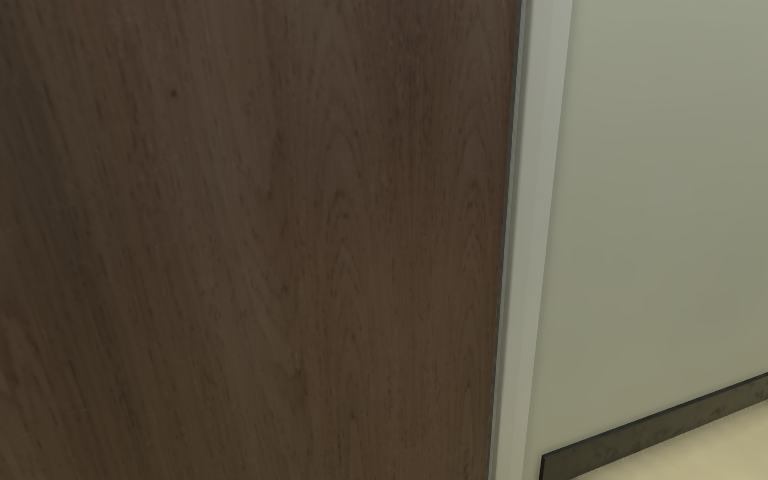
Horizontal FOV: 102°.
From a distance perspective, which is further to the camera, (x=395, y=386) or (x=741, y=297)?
(x=741, y=297)

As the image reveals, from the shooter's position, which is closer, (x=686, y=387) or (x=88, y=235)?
(x=88, y=235)

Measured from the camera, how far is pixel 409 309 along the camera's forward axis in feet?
1.31

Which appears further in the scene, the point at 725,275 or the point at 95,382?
the point at 725,275

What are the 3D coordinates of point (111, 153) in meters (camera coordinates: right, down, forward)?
(-0.234, -0.074, 0.271)

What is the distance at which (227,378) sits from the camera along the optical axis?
1.149 ft

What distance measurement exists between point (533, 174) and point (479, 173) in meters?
0.07

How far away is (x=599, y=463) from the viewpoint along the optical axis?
598mm

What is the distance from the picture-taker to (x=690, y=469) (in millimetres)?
593

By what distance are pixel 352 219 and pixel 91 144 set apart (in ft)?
0.77

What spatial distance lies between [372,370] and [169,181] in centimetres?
30.9

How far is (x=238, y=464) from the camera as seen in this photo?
0.38 metres

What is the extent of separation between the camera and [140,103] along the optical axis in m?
0.27

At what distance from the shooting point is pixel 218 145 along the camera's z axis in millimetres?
293

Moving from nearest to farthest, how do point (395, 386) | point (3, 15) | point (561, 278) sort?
point (3, 15) < point (395, 386) < point (561, 278)

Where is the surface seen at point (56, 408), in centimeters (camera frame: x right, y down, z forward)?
(-31.8, 16.4, 30.6)

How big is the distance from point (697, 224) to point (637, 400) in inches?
13.44

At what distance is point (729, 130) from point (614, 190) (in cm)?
23.6

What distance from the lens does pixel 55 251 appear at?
0.905ft

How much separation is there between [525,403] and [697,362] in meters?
0.43

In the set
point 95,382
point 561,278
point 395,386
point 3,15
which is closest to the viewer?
point 3,15

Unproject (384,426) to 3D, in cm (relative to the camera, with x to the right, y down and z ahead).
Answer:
(0.1, 25.7, 43.3)

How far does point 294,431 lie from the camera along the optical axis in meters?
0.39
